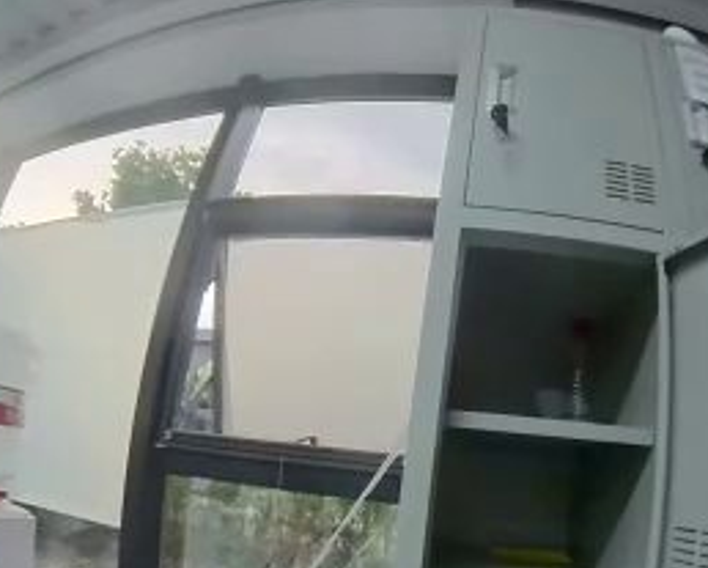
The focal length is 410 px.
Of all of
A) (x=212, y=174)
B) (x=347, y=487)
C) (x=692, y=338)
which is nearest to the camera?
(x=692, y=338)

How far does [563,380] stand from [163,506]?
127.0 cm

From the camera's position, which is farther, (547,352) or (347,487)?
(347,487)

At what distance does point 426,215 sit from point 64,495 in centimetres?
166.6

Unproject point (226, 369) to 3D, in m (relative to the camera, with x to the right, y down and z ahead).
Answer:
(-0.444, 0.274, 1.423)

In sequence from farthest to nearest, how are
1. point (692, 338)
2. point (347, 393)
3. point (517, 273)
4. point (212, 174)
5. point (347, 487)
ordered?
point (212, 174), point (347, 393), point (347, 487), point (517, 273), point (692, 338)

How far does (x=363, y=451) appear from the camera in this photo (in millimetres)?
1094

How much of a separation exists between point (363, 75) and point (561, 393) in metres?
1.563

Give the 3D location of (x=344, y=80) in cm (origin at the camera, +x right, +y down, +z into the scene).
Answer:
(-6.0, -84.6, 178.5)

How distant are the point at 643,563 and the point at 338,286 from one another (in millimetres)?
1202

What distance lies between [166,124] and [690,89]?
202.3 cm

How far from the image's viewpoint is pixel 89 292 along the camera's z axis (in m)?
1.670

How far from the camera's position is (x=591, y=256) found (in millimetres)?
464

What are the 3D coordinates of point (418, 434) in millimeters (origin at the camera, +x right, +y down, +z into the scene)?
(62, 150, 394)

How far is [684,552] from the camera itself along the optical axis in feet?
0.830

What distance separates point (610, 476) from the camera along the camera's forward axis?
18.86 inches

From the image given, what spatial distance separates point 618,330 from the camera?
56.3 centimetres

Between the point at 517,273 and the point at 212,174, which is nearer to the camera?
the point at 517,273

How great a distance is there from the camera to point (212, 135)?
183.7 centimetres

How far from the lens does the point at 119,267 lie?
166.9cm

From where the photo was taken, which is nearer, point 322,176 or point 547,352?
point 547,352

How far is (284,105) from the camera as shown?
1843 millimetres

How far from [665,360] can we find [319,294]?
1155 mm
